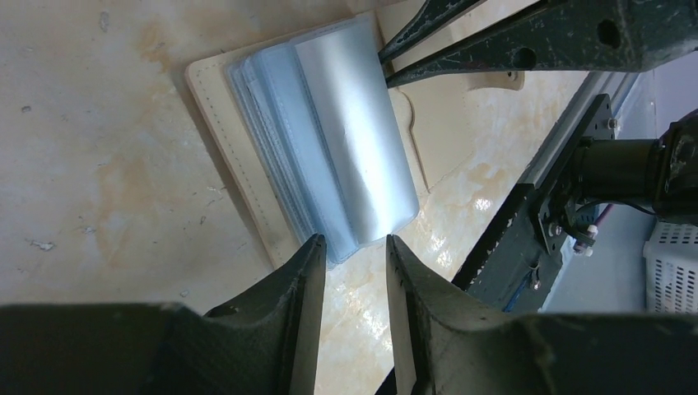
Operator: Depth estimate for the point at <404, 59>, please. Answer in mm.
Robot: 176 millimetres
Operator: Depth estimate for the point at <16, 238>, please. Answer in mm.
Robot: 103 millimetres
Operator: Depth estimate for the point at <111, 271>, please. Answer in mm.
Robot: 119 millimetres
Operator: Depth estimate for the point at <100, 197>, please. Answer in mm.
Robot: 114 millimetres
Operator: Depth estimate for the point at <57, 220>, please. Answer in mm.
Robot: 108 millimetres
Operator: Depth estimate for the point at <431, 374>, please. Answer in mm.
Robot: 61 millimetres
